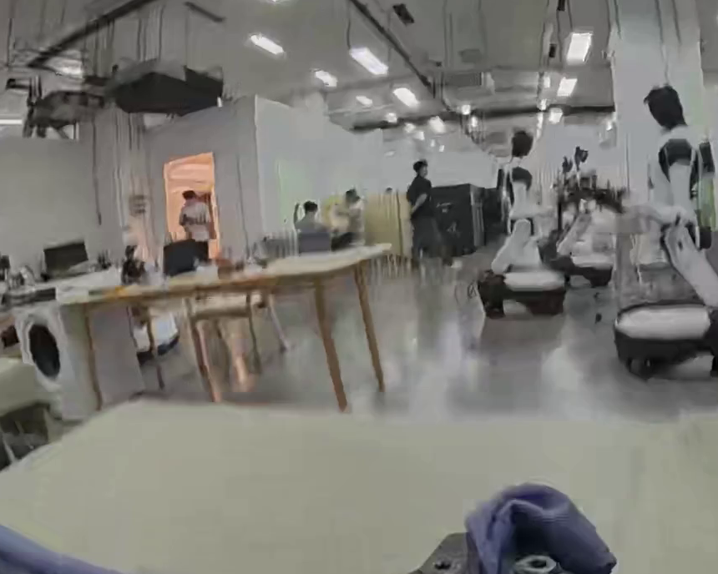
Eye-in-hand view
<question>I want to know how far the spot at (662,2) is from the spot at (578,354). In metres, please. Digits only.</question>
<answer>4.82</answer>
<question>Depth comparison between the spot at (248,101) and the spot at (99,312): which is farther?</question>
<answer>spot at (248,101)</answer>
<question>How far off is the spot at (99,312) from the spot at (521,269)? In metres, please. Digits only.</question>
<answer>3.09</answer>
